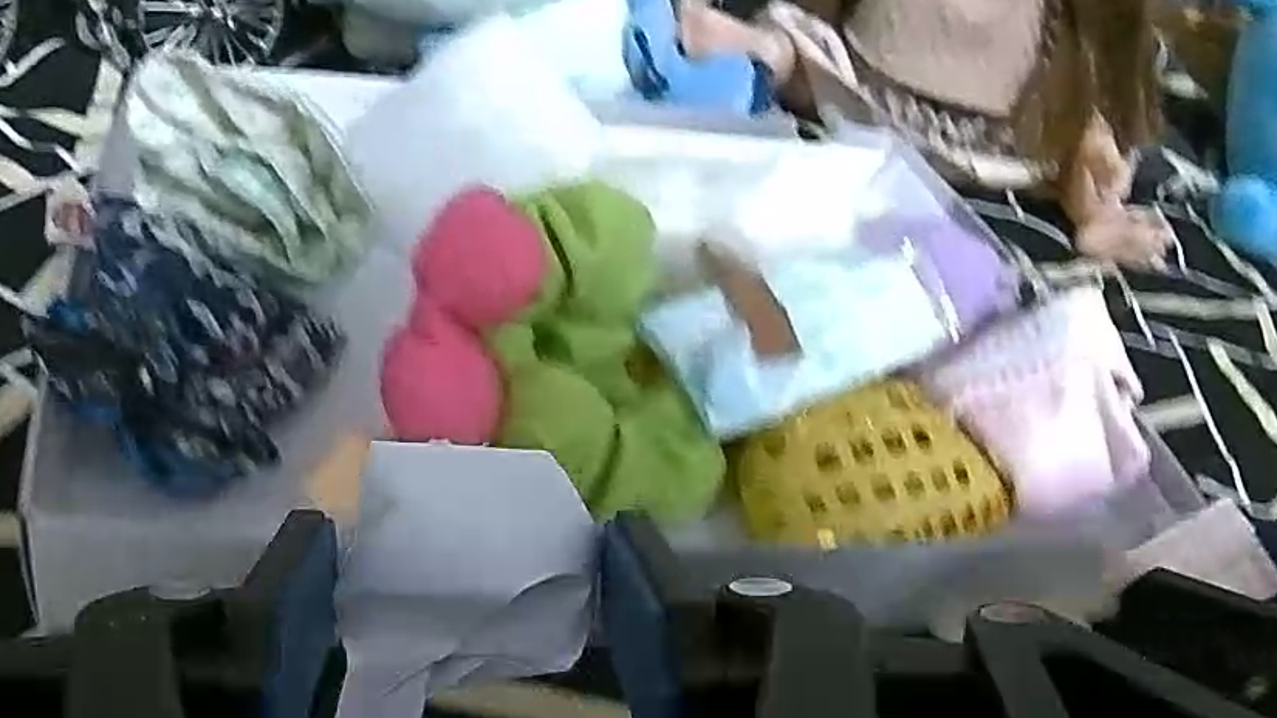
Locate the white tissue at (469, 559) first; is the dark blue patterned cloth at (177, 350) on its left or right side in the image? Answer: Left
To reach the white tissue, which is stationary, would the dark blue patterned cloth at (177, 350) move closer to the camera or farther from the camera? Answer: Closer
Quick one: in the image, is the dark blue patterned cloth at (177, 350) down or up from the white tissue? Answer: Up
